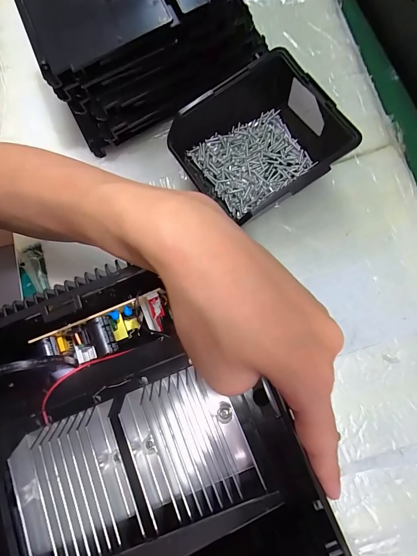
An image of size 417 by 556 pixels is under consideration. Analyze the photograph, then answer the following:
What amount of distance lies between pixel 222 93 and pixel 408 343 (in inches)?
11.24

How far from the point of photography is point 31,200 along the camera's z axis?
0.18 m

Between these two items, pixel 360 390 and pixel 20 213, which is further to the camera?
pixel 360 390

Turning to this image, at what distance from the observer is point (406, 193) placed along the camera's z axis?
296 millimetres

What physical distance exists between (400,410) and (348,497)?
0.09 meters

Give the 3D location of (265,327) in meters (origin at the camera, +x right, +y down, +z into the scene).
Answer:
(0.023, 0.020, 0.122)

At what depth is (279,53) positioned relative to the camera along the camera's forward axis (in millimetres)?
269

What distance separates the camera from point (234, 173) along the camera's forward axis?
0.982ft

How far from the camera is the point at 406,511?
0.832 ft

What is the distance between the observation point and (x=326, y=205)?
0.990ft

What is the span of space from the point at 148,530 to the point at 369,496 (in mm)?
200

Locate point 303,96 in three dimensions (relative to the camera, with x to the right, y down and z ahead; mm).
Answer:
(87, -167, 273)

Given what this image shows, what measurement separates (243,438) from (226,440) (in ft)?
0.04

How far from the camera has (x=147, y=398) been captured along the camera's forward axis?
0.20 metres

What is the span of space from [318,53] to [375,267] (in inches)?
9.65

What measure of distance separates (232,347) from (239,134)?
25.7 centimetres

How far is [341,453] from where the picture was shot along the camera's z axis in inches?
10.55

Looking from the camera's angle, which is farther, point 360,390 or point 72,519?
point 360,390

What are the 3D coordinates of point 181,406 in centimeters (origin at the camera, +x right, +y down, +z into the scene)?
(-1.8, 8.5, 19.8)

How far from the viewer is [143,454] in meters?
0.19

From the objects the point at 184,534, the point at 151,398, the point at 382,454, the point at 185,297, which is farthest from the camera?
the point at 382,454

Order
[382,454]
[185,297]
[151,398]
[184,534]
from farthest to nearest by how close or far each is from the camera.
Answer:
[382,454] → [151,398] → [184,534] → [185,297]

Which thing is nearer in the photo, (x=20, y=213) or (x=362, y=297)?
(x=20, y=213)
